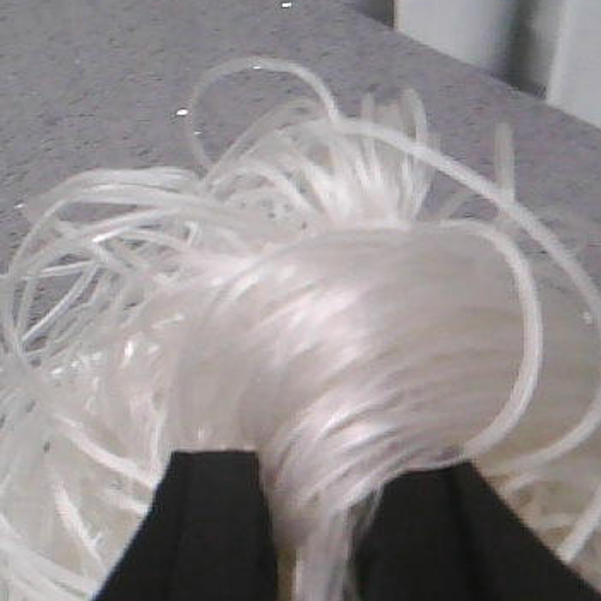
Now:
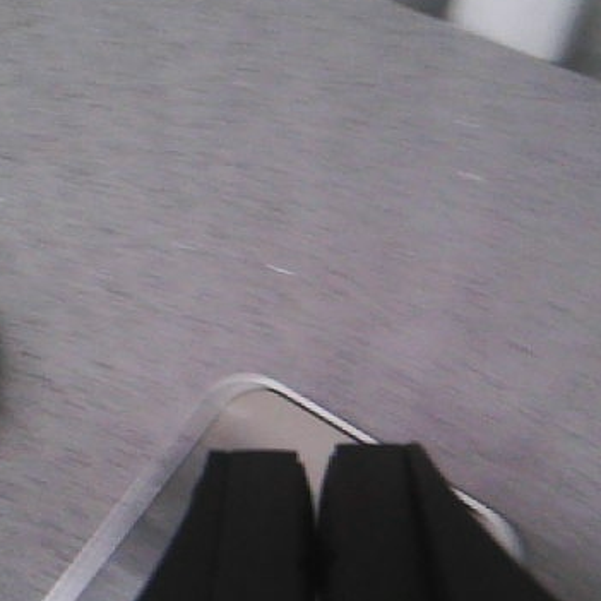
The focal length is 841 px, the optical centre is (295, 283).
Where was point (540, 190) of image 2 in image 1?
out of view
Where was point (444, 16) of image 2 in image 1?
out of view
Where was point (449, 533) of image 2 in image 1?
on the gripper
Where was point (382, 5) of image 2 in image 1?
out of view
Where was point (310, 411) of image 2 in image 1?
out of view
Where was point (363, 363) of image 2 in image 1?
out of view
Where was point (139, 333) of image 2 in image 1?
out of view
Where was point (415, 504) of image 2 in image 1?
on the gripper
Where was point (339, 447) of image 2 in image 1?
on the gripper
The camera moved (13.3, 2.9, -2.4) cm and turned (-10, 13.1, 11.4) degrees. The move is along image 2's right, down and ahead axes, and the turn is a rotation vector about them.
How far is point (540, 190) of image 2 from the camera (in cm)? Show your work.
Same point in image 1: out of view, so can't triangulate
Estimated depth ~ 45.8 cm
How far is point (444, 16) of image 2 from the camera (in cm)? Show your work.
Same point in image 1: out of view, so can't triangulate
Estimated depth ~ 53.8 cm
